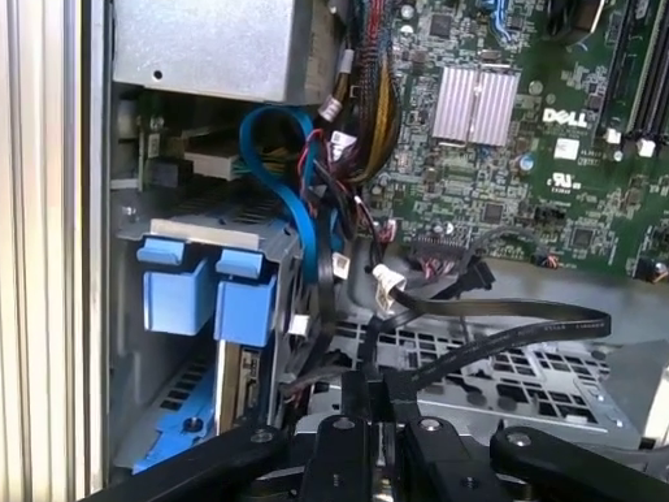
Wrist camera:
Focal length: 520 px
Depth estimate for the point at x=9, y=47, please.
around 34.2 centimetres

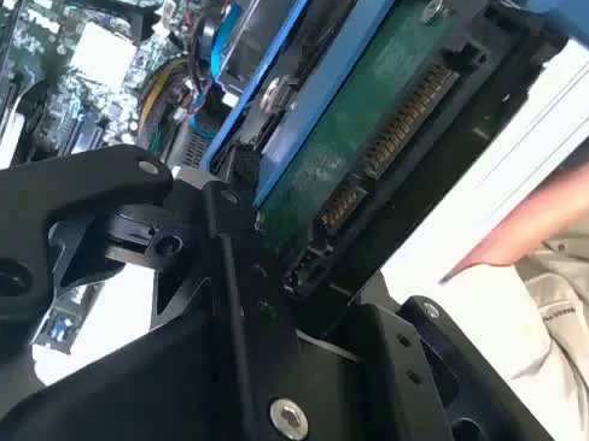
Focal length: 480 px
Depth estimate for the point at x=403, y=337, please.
around 9.8 centimetres

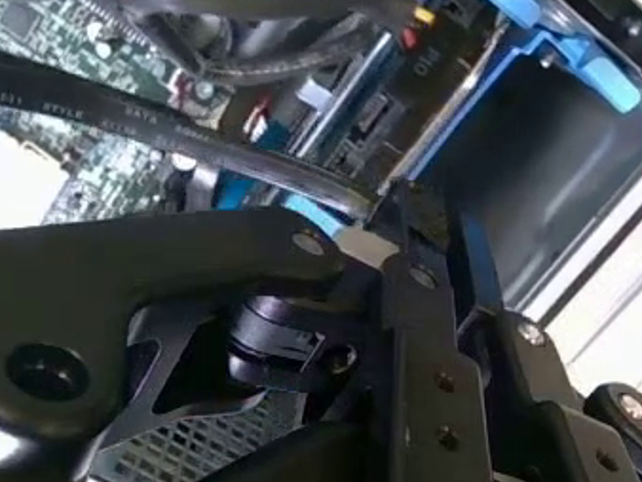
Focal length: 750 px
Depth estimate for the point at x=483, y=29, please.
around 17.8 centimetres

